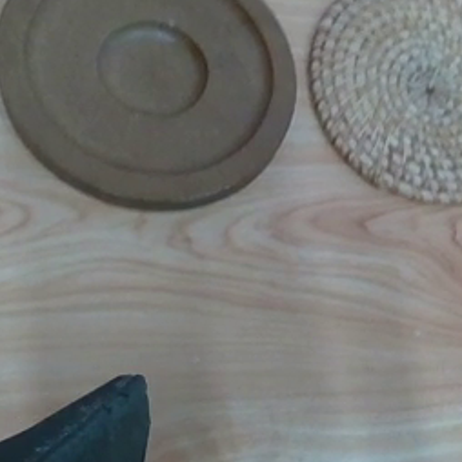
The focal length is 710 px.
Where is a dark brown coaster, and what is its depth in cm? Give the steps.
Location: (144, 62)
Edges: (6, 4), (281, 142)
Size in pixels = √((281 - 6)² + (142 - 4)²) = 308 px
True size ≈ 10.9 cm
Depth = focal length · true size / size in pixels = 710 · 10.9 / 308 = 25.1 cm
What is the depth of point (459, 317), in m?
0.289
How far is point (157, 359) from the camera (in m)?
0.248
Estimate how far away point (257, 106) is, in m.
0.274
